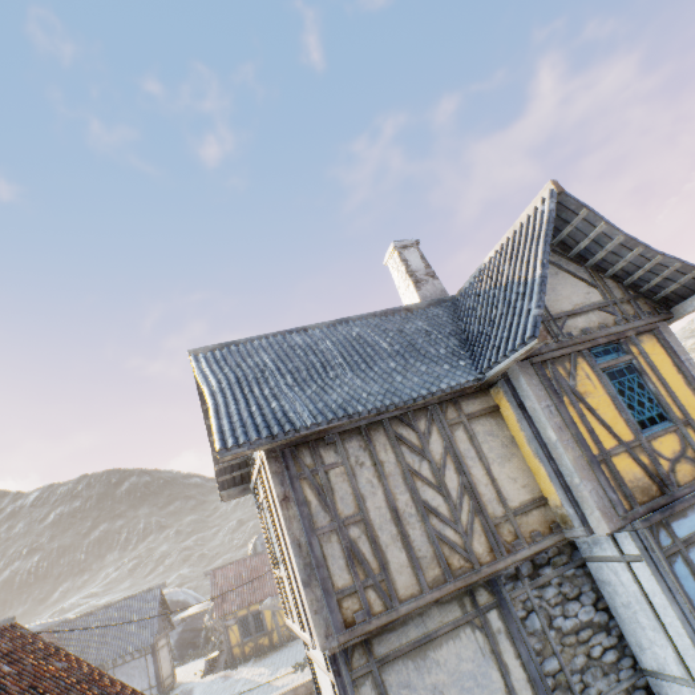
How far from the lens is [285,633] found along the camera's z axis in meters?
27.6

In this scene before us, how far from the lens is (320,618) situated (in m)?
6.09

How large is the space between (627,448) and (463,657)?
14.5 feet

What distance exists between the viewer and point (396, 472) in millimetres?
7333

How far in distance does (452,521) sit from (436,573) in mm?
856

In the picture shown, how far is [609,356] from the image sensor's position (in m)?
8.54

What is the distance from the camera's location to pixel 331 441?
7.24 m

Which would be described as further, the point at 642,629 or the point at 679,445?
the point at 679,445

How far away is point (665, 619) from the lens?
22.5ft

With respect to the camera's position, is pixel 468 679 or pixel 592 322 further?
pixel 592 322

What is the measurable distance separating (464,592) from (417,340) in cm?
504

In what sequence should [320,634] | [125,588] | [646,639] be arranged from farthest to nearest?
[125,588] → [646,639] → [320,634]

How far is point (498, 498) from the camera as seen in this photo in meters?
7.58

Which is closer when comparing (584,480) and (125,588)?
(584,480)

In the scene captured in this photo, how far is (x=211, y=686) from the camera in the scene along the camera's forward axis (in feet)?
77.2

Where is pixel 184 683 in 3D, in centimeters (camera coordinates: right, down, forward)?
(-1056, 2166, 2662)

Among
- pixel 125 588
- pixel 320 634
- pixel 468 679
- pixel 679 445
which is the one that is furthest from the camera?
pixel 125 588

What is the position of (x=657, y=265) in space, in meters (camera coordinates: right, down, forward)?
(6.19, -1.63, 8.92)

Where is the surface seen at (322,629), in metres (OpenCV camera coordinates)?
(-0.38, 4.04, 6.04)

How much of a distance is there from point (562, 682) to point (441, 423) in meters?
4.47

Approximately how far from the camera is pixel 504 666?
22.6 ft

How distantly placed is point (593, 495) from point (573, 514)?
496 mm

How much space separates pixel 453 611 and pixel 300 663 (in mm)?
18844
